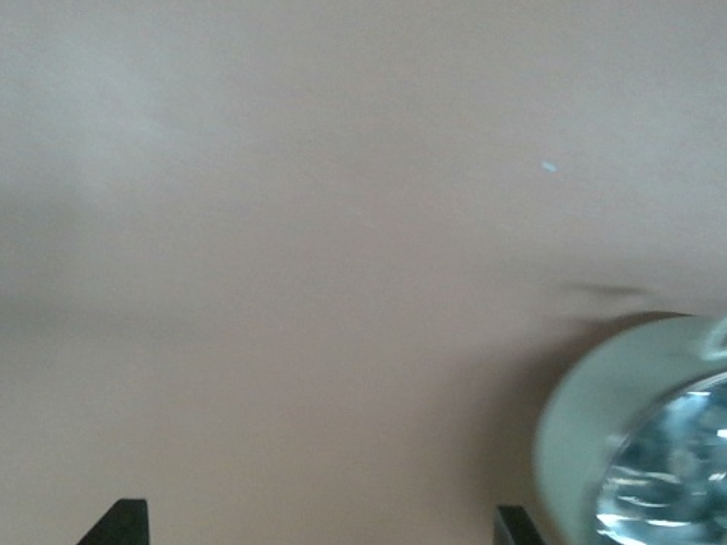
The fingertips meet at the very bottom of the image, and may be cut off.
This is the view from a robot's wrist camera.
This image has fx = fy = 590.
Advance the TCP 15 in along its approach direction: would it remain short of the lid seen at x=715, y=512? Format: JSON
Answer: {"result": false}
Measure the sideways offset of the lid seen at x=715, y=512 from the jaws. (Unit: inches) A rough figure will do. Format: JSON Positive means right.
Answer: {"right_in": 11}
